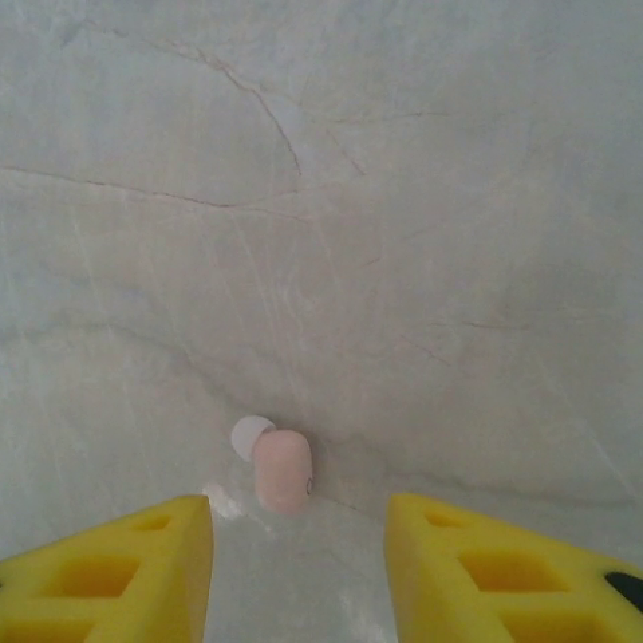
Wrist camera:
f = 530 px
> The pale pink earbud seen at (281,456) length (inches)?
1.0 in
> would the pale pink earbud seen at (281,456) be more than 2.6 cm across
no
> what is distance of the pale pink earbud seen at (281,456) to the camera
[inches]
5.1 in
